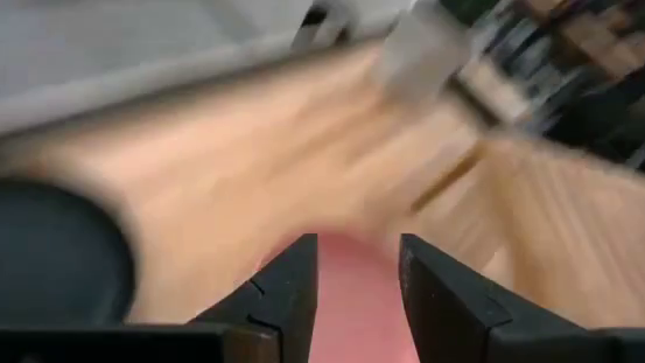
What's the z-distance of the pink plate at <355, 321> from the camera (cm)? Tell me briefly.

Close to 40.4 cm.

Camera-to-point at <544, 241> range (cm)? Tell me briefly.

Looks like 33.0 cm.

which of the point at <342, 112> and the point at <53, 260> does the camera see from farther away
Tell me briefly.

The point at <342, 112>.

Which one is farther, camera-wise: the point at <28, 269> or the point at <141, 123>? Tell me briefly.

Looks like the point at <141, 123>.

